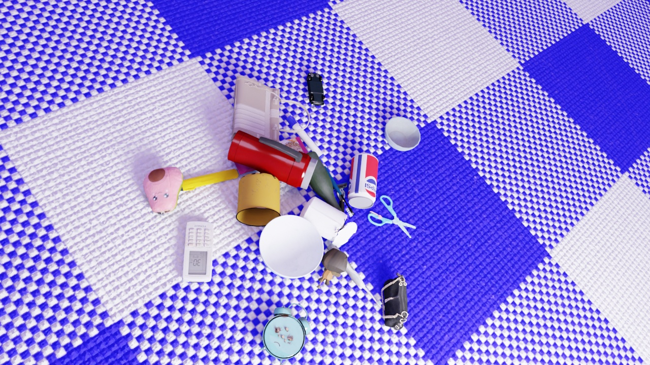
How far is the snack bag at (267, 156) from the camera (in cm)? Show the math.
Opposite edges: (231, 141), (312, 174)
Real size parallel to the image plane: about 22.0 cm
Size in pixels = sqrt((312 - 231)^2 + (174 - 141)^2) = 87 px
Focal length: about 470 px
Distance from the camera = focal length * real size / size in pixels = 470 * 22.0 / 87 = 118.9 cm
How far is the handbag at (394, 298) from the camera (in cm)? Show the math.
Opposite edges: (397, 273), (400, 329)
Real size parallel to the image plane: about 12.8 cm
Size in pixels = sqrt((400 - 397)^2 + (329 - 273)^2) = 56 px
Distance from the camera = focal length * real size / size in pixels = 470 * 12.8 / 56 = 107.4 cm
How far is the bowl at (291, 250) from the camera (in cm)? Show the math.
Opposite edges: (258, 246), (324, 246)
Real size parallel to the image plane: about 14.7 cm
Size in pixels = 324 - 258 = 66 px
Distance from the camera = focal length * real size / size in pixels = 470 * 14.7 / 66 = 104.7 cm
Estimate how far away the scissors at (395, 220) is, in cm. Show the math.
Opposite edges: (371, 211), (411, 238)
Real size parallel to the image plane: about 12.5 cm
Size in pixels = sqrt((411 - 371)^2 + (238 - 211)^2) = 48 px
Distance from the camera = focal length * real size / size in pixels = 470 * 12.5 / 48 = 122.4 cm
